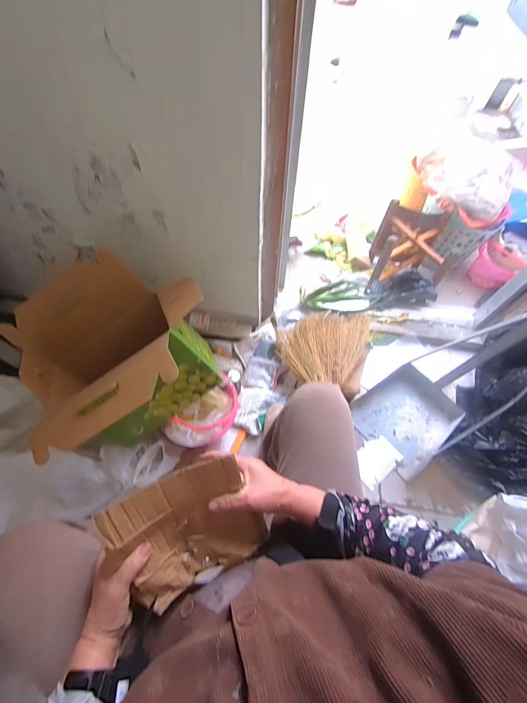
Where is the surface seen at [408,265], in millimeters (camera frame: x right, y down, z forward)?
(769, -458, 1528)

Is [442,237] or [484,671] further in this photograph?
[442,237]

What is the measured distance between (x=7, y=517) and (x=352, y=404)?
103.1cm

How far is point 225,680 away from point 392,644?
0.442 ft

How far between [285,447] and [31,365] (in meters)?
0.603

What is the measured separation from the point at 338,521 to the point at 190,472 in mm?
216

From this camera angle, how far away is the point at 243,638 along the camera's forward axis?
0.800ft

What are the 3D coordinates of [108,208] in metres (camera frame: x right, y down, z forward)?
(-0.396, -0.364, 0.737)

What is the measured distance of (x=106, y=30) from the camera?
0.454m

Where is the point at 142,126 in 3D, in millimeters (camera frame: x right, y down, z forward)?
(-238, -443, 566)

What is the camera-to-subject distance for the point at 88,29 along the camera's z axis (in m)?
0.456

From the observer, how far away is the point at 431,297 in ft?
4.047

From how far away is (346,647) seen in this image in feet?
0.764

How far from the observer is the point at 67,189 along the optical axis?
71.2 centimetres

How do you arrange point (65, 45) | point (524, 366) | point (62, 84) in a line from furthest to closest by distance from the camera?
point (524, 366) > point (62, 84) > point (65, 45)

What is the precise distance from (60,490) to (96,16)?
944 millimetres

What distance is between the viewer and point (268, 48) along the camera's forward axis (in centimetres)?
51.7

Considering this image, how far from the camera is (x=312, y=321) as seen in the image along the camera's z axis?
1046 mm

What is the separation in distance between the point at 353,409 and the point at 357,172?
1.430 m

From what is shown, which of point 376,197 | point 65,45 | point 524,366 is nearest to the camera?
point 65,45

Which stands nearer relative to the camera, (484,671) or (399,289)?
(484,671)

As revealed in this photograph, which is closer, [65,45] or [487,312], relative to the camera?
[65,45]

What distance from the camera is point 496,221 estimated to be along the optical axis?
139.5 cm
